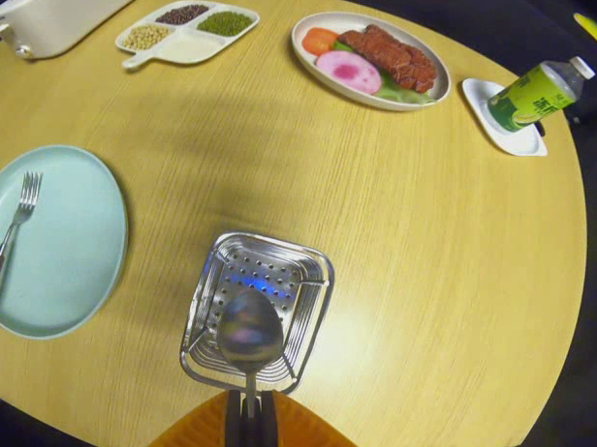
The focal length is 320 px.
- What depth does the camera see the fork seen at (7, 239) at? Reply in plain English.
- From the lens, the fork seen at (7, 239) is about 22.7 centimeters away.
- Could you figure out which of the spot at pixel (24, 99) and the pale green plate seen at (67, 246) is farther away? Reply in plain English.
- When the spot at pixel (24, 99) and the pale green plate seen at (67, 246) are compared by camera distance, the farther is the spot at pixel (24, 99).
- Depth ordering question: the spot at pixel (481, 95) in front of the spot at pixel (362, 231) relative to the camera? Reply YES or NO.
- NO
